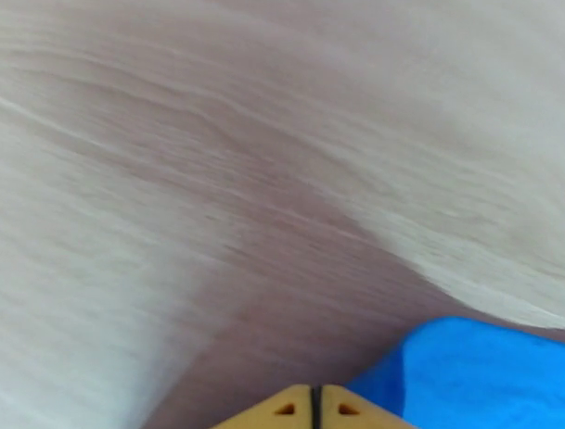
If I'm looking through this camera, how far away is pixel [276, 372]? approximately 5.8 inches
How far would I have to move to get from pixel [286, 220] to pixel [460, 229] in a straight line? approximately 3.0 inches
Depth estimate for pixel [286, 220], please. approximately 5.6 inches
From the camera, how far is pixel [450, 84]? approximately 5.9 inches
